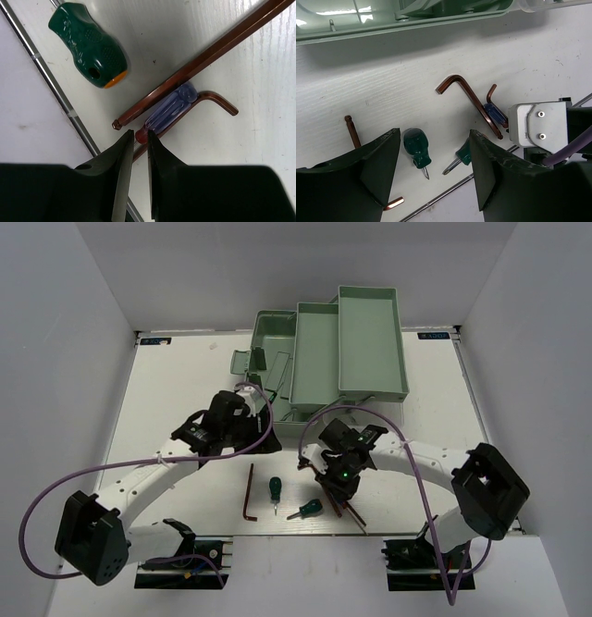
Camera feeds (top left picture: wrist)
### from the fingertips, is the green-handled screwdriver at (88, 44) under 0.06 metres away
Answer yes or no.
No

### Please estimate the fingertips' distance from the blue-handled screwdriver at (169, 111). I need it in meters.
Roughly 0.030 metres

